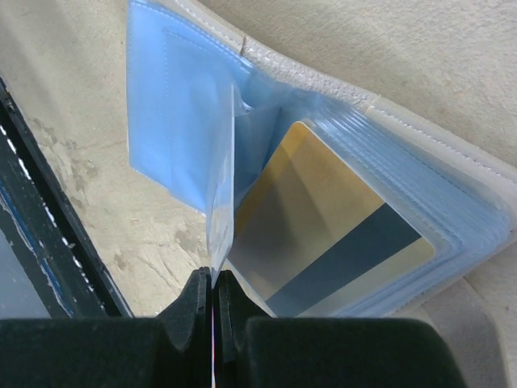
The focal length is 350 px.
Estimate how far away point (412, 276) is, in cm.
11.5
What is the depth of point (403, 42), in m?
0.110
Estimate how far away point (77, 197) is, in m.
0.267
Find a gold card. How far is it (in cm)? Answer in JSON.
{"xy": [322, 218], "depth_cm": 12.8}
